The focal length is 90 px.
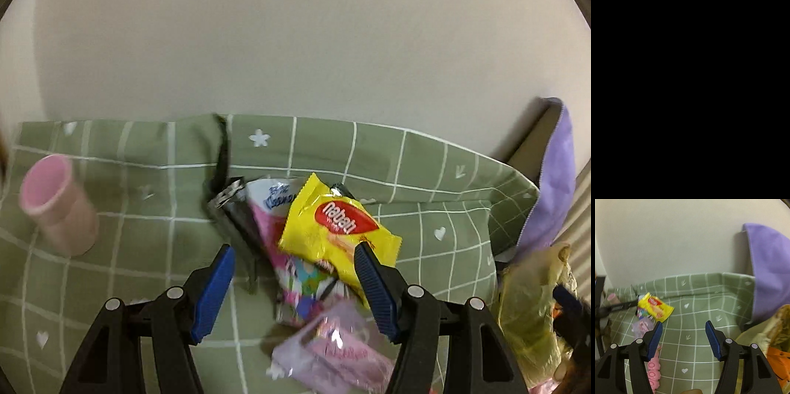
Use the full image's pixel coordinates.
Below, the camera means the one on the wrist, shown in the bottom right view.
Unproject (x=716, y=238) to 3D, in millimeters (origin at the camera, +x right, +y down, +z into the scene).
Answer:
(73, -169, 225)

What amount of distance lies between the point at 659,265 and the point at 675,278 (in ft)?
0.255

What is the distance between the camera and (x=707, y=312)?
248mm

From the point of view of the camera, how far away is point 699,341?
23.1cm

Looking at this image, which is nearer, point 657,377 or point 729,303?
point 657,377

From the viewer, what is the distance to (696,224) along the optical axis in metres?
0.204

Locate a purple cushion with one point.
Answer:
[774,266]

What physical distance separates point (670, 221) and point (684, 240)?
7.7 centimetres

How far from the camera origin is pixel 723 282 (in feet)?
0.819

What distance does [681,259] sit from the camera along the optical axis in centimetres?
27.6

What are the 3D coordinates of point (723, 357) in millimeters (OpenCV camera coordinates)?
(27, 50, 62)

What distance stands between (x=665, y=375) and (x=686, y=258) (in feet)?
1.093

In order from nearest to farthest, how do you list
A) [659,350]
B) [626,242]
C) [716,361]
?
[716,361]
[659,350]
[626,242]

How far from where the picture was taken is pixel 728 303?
0.264 meters

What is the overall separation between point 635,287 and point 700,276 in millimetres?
290

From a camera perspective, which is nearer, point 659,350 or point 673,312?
point 659,350

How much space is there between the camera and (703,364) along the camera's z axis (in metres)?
0.179

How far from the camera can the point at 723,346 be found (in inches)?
2.78
